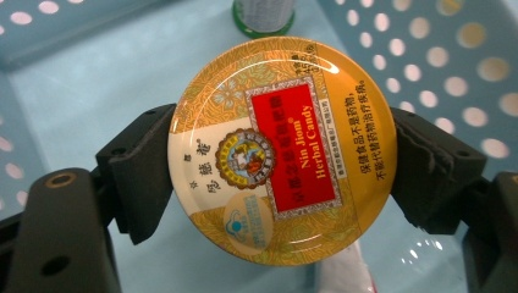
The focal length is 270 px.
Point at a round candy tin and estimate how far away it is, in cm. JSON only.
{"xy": [281, 147], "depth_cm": 7.4}
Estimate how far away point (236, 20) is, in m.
0.162
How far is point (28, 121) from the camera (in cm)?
15.0
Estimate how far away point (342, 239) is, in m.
0.073
